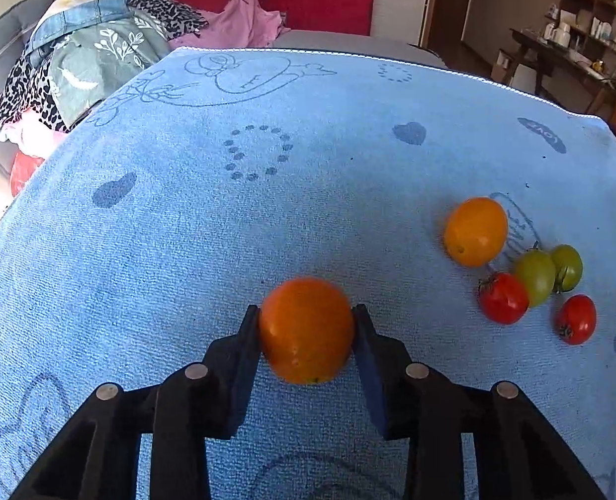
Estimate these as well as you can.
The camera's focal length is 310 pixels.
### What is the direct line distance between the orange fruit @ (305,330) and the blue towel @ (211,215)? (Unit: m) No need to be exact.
0.10 m

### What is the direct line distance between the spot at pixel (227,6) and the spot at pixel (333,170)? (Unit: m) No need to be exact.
1.58 m

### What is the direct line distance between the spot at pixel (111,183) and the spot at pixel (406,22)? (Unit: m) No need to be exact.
3.36 m

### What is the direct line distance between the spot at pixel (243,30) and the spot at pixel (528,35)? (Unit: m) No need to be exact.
2.39 m

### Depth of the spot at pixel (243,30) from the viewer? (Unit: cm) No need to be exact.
120 cm

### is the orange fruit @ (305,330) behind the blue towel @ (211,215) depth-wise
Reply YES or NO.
NO

